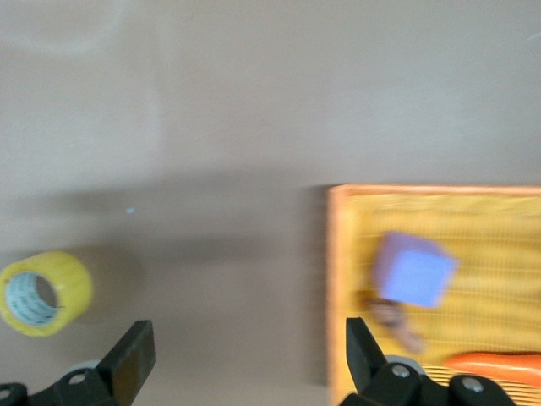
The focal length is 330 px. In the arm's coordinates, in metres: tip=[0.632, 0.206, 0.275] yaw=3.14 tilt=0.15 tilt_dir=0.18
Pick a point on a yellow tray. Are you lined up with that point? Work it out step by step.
Yellow tray: pixel (487, 226)
Going straight down, the gripper lands at: (291, 220)
Error right in the image ≈ 0.240 m
Error up in the image ≈ -0.005 m
Image right, in the arm's axes = (cos(yaw), sin(yaw)) = (cos(3.14), sin(3.14)) = (-1.000, 0.002)
Image up, in the arm's axes = (-sin(yaw), cos(yaw)) = (-0.002, -1.000)
Move = error right × image right + error up × image up = 0.240 × (-1.000, 0.002) + (-0.005) × (-0.002, -1.000) = (-0.240, 0.005) m
Target = tip + move = (0.632, 0.206) + (-0.240, 0.005) = (0.392, 0.211) m
Length of the move = √((-0.240)² + 0.005²) = 0.240 m
Lined up (within 0.02 m)? 0.240 ≥ 0.02, so no
